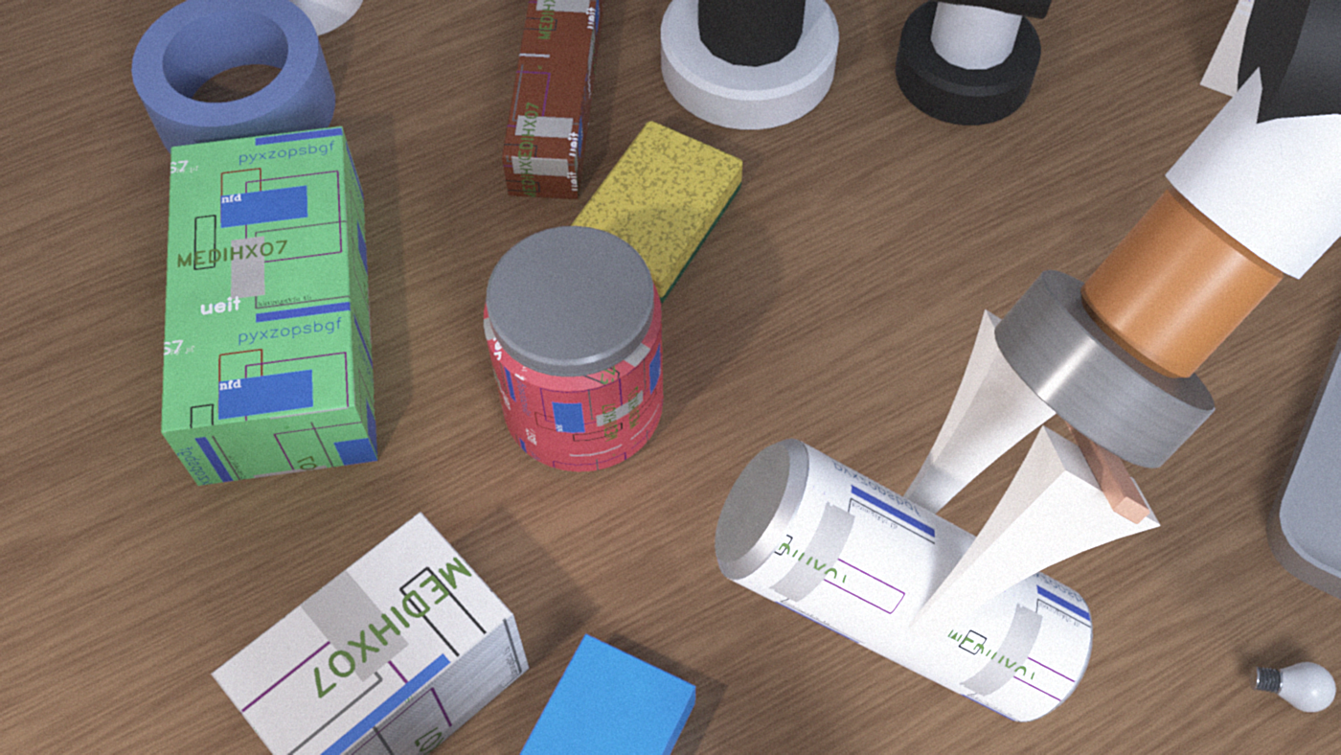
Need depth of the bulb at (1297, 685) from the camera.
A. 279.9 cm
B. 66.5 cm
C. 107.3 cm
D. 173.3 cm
B.
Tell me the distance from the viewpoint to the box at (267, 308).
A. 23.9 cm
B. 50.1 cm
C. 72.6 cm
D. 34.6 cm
C.
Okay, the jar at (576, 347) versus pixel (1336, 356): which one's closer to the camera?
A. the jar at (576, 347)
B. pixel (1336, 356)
A.
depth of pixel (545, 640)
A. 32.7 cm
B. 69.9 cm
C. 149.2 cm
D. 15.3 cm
B.
